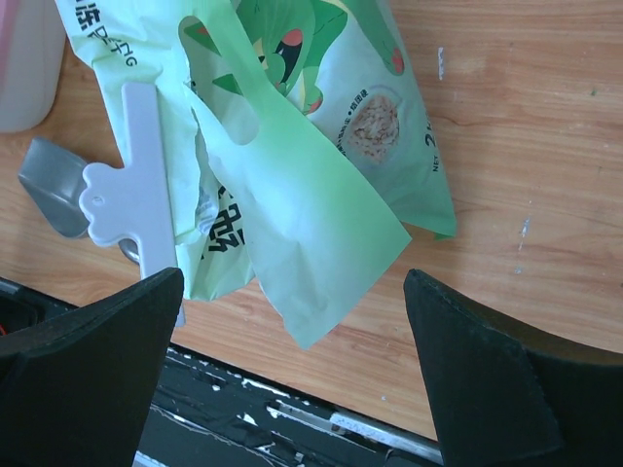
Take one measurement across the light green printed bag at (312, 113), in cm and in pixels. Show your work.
Real span ≈ 16.7 cm
Endpoints: (168, 179), (409, 69)
Apparent span = √((409 − 168)² + (179 − 69)²) = 265 px
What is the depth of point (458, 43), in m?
0.294
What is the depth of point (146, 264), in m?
0.211
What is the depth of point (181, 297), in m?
0.155
